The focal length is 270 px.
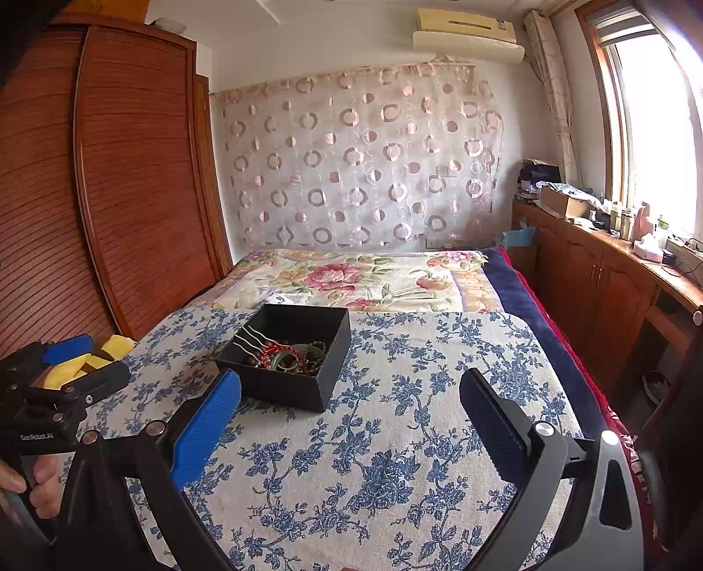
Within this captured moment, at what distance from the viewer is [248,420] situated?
264 millimetres

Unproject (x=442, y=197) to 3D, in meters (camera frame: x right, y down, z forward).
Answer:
(0.723, -0.768, 1.927)

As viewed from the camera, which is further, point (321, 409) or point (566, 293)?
point (566, 293)

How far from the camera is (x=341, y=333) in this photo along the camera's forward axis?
0.318 meters

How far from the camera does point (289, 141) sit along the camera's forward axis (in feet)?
6.135

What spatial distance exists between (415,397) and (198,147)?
4.913 ft

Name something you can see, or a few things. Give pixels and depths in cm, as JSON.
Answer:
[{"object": "black open-topped box", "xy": [286, 382], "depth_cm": 25.8}]

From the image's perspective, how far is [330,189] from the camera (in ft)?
6.633

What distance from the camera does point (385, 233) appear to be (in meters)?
2.136

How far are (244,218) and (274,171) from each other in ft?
1.670

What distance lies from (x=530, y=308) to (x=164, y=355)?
1.116m

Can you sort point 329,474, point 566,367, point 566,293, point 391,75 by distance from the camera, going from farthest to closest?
1. point 391,75
2. point 566,293
3. point 566,367
4. point 329,474

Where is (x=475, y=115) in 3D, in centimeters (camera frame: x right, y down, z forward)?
(95.9, -138.1, 155.9)

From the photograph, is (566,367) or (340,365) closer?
(340,365)

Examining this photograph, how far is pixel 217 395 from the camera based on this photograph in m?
0.087

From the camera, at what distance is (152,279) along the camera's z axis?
915 mm

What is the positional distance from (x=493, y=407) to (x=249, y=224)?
96.37 inches

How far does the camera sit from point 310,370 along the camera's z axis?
313 millimetres
